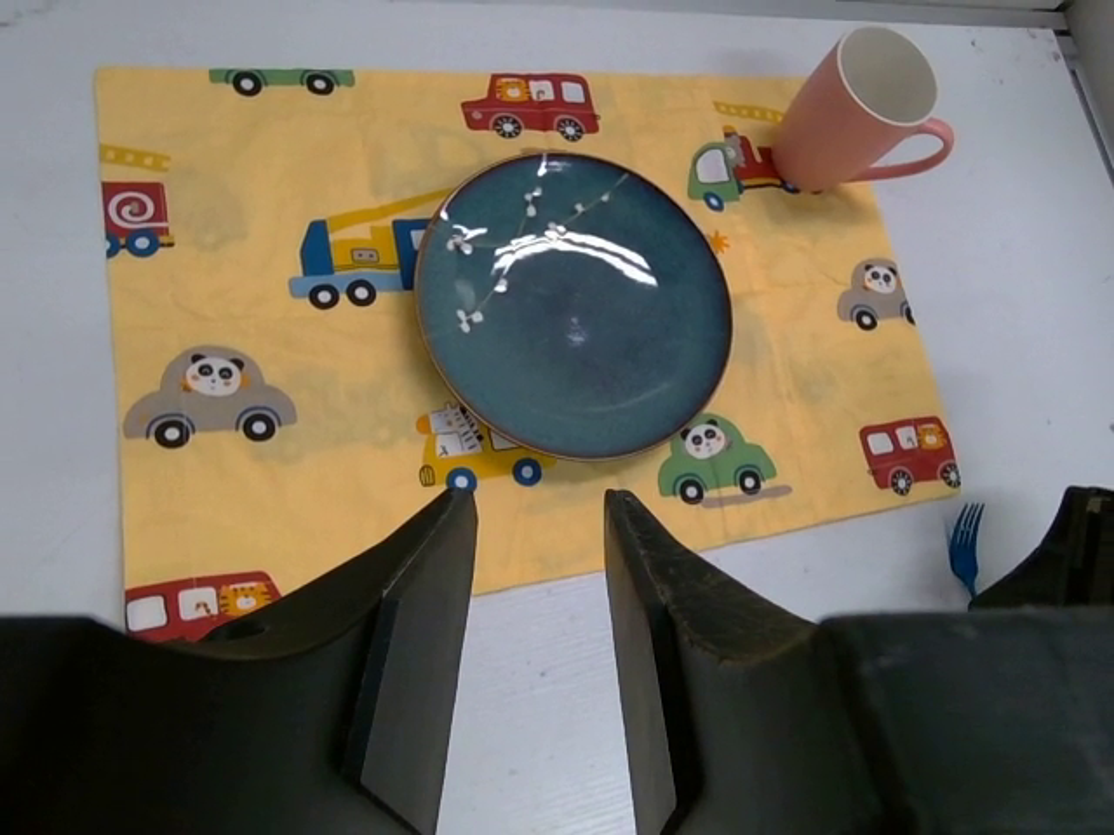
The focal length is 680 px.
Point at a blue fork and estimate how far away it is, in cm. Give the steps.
Position in the image: (965, 534)
Opposite edges: (961, 582), (969, 502)
Apparent size = √((969 − 961)² + (582 − 502)²) = 80 px
Physical size ≈ 6.0 cm
Distance from the camera = focal length × physical size / apparent size = 680 × 6.0 / 80 = 51.0 cm
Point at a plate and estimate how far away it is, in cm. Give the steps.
Position in the image: (570, 287)
Opposite edges: (456, 190), (686, 420)
Apparent size = √((686 − 456)² + (420 − 190)²) = 325 px
Physical size ≈ 21.1 cm
Distance from the camera = focal length × physical size / apparent size = 680 × 21.1 / 325 = 44.1 cm
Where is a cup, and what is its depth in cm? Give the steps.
Position in the image: (883, 108)
Opposite edges: (844, 36), (869, 180)
Apparent size = √((869 − 844)² + (180 − 36)²) = 146 px
Physical size ≈ 11.0 cm
Distance from the camera = focal length × physical size / apparent size = 680 × 11.0 / 146 = 51.2 cm
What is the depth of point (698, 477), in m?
0.465
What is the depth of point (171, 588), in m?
0.364
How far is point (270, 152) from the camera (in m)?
0.441
